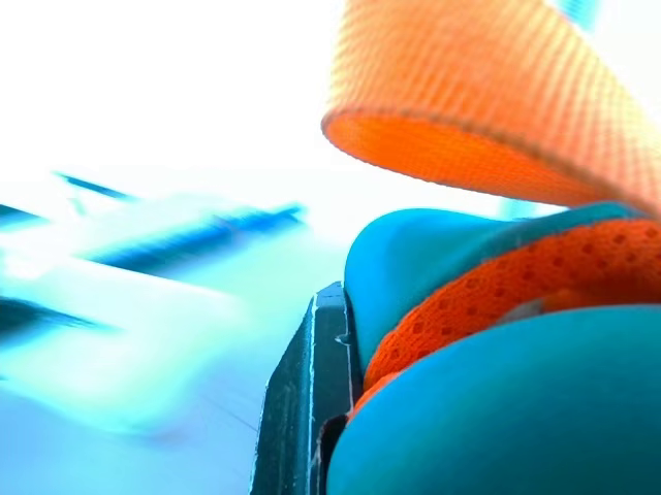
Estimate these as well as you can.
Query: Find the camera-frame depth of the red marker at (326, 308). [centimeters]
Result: This photo doesn't show any red marker.
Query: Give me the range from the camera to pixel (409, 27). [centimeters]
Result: The depth of pixel (409, 27) is 6.2 centimetres.
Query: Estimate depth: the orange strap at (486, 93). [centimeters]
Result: The orange strap at (486, 93) has a depth from the camera of 5.9 centimetres.
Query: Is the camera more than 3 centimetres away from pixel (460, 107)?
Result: yes
